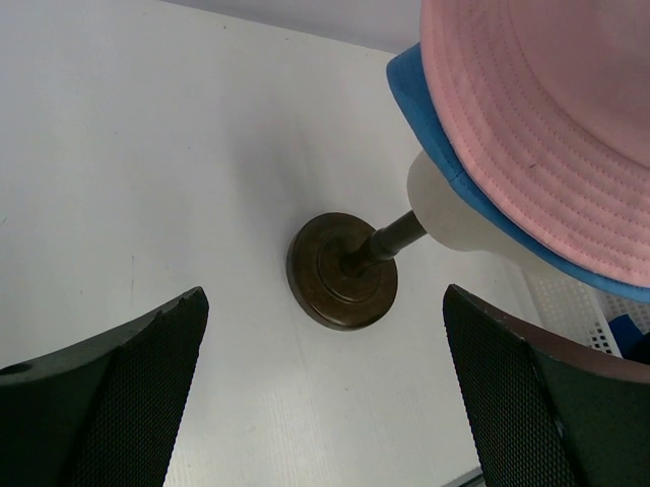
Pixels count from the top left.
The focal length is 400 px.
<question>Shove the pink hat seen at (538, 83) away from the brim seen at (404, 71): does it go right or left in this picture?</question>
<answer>right</answer>
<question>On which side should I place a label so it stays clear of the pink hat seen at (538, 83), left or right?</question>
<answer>left</answer>
